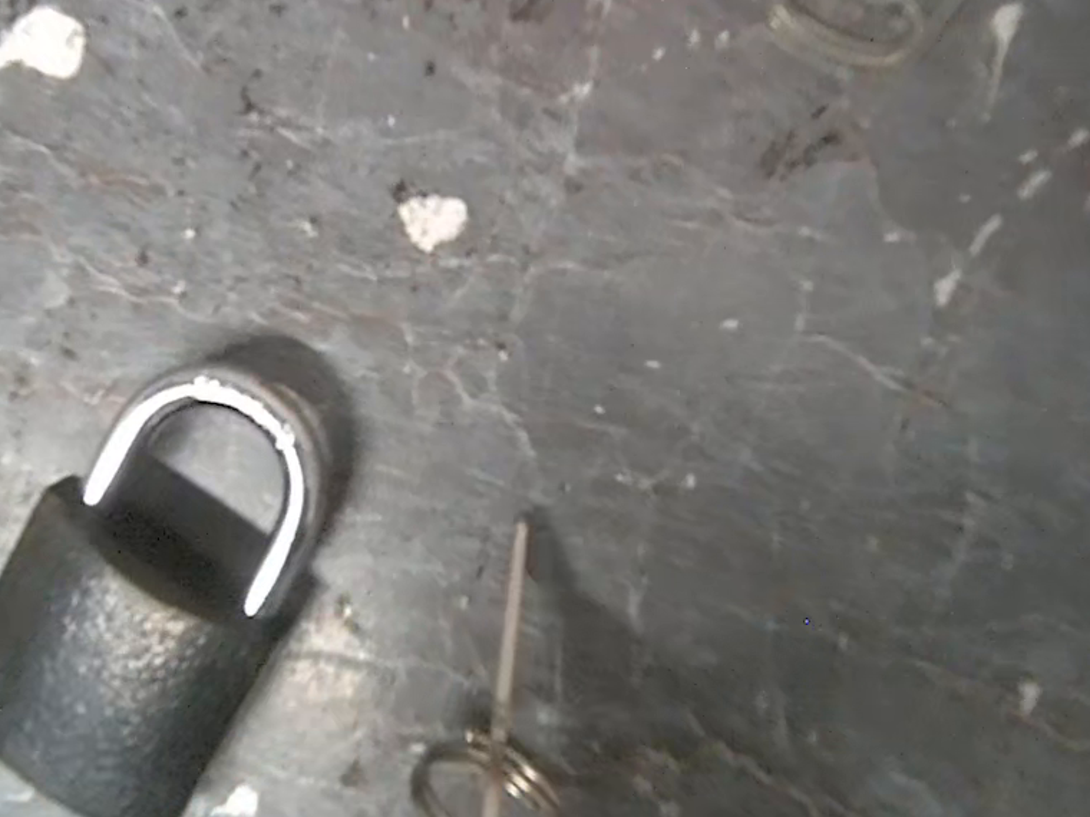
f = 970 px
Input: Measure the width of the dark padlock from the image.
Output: 0.031 m
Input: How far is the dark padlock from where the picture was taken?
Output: 0.108 m
